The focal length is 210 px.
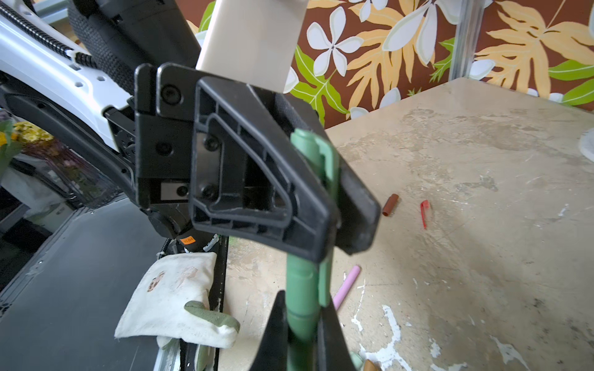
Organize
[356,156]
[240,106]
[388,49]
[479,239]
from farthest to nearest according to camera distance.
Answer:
[388,49]
[356,156]
[479,239]
[240,106]

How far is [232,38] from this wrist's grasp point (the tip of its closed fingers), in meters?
0.12

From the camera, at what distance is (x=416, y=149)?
43.6 centimetres

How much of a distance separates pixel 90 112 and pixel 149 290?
0.26 metres

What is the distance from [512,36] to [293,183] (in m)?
0.73

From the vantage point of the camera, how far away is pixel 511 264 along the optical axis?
0.25 m

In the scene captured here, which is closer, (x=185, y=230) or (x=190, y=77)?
(x=190, y=77)

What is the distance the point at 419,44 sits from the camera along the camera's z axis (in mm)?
572

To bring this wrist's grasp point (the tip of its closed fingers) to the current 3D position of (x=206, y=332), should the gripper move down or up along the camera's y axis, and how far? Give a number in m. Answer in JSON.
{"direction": "down", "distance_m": 0.108}

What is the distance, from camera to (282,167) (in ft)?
0.21

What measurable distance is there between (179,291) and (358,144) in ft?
1.46

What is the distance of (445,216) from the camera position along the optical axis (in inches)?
12.37

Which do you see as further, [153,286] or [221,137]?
[153,286]

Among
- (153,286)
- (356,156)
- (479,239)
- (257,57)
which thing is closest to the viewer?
(257,57)

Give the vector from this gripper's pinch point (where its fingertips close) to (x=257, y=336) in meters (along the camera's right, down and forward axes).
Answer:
(-0.051, 0.135, 0.179)

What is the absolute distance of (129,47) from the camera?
136 millimetres

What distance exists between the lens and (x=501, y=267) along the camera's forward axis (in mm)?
249

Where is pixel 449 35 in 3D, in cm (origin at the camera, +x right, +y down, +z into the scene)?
(42.4, -38.4, 57.3)

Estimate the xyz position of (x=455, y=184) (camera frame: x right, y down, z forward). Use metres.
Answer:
(0.268, -0.002, 0.349)

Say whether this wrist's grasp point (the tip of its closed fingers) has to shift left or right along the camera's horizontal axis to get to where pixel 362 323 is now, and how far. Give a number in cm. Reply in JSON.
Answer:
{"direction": "right", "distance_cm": 7.9}

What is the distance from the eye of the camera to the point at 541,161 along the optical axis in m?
0.33

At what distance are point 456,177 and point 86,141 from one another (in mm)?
555

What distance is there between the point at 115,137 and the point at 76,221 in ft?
2.27

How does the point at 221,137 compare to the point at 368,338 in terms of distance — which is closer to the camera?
the point at 221,137

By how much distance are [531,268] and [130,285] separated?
0.61 metres

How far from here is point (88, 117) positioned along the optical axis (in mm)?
206

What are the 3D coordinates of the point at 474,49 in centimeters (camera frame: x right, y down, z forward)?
(49.4, -34.9, 57.4)
